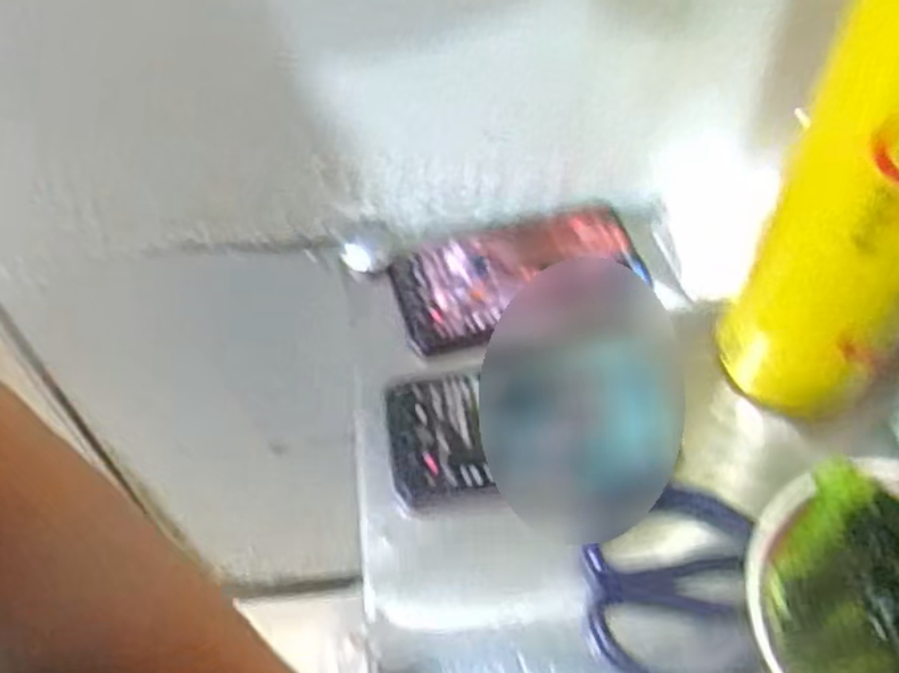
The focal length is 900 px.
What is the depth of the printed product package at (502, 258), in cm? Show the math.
Endpoints: (401, 314), (627, 231)
Real size ≈ 15.7 cm
Size in pixels = √((627 − 401)² + (314 − 231)²) = 241 px
Depth = focal length × real size / size in pixels = 900 × 15.7 / 241 = 58.6 cm
